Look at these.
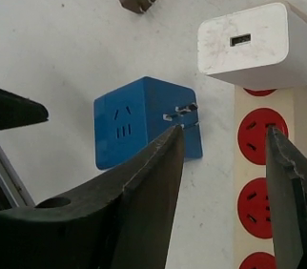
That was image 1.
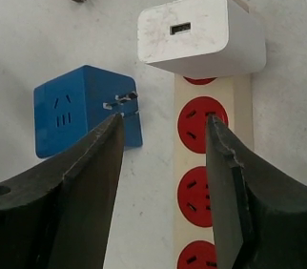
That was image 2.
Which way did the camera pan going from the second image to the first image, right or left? left
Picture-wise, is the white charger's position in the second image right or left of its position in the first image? left
